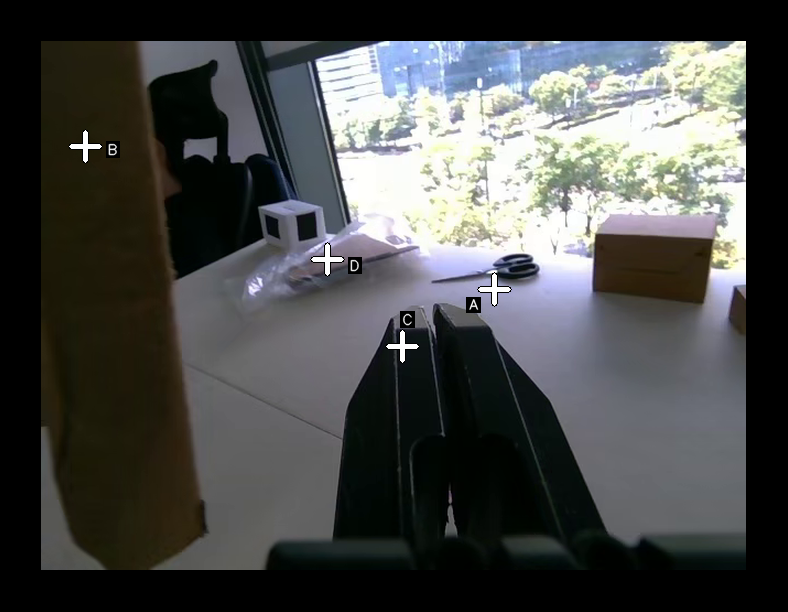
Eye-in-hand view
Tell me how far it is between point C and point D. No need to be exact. 0.56 meters
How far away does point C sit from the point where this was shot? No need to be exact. 0.08 meters
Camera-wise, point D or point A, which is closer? point A
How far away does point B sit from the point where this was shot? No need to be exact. 0.07 meters
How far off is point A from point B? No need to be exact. 0.49 meters
